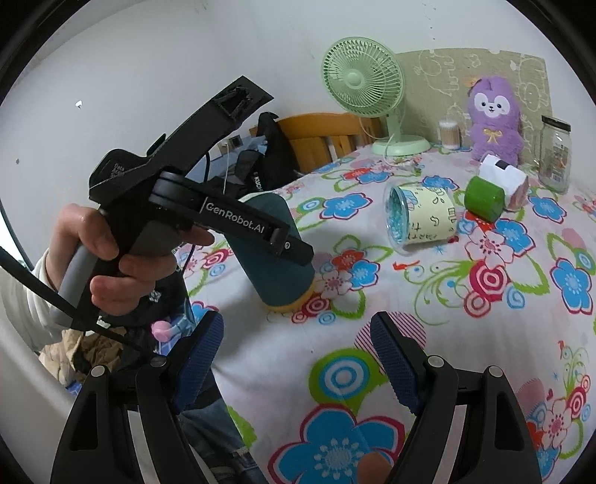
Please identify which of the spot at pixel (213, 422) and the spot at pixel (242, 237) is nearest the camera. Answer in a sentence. Between the spot at pixel (213, 422) and the spot at pixel (242, 237), the lens is nearest to the spot at pixel (242, 237).
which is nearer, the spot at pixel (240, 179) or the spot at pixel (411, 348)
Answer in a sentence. Measured from the camera, the closer of the spot at pixel (240, 179) and the spot at pixel (411, 348) is the spot at pixel (411, 348).
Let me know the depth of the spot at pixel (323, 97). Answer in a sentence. The camera sees the spot at pixel (323, 97) at a depth of 746 mm.
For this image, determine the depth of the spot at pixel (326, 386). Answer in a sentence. From the lens, the spot at pixel (326, 386) is about 155 mm away.
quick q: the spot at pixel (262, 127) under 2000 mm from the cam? yes
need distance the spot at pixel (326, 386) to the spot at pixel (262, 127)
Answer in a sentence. The straight-line distance between the spot at pixel (326, 386) and the spot at pixel (262, 127) is 1196 mm.
